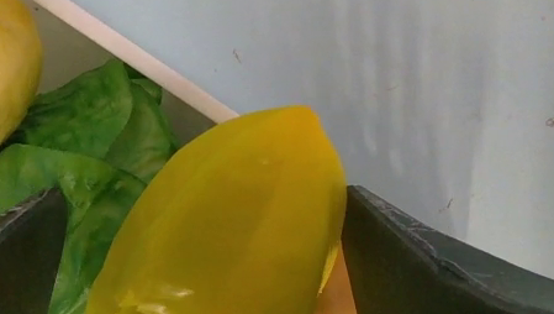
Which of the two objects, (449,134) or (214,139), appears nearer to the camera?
(214,139)

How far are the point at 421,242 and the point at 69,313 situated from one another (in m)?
0.105

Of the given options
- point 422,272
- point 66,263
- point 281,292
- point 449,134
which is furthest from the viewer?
point 449,134

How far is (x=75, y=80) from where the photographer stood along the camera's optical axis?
15.9 cm

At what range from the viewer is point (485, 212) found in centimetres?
26.4

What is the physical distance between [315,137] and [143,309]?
2.14 inches

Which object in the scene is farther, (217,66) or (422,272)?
(217,66)

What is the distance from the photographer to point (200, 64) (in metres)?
0.232

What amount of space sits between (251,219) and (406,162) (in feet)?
0.502

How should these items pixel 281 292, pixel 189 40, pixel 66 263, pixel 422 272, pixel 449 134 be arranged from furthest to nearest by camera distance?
pixel 449 134 → pixel 189 40 → pixel 66 263 → pixel 281 292 → pixel 422 272

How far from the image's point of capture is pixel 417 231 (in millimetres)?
111

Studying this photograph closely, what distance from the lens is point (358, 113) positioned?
24.6 centimetres

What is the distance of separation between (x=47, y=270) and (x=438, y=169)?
0.186 m

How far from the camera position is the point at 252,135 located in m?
0.117

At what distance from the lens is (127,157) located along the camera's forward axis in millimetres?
151

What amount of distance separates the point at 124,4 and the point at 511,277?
18.8 centimetres

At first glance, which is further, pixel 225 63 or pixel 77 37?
pixel 225 63

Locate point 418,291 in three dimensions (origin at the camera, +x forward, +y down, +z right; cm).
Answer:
(9.7, 2.3, 2.4)

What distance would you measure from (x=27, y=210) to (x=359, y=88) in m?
0.164

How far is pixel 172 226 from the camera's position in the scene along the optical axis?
0.114m

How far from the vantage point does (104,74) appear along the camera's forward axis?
162 millimetres

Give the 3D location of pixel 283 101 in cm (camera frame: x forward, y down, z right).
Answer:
(24.0, -2.5, 0.2)

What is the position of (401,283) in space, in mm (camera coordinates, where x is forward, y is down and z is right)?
(105, 24, 23)
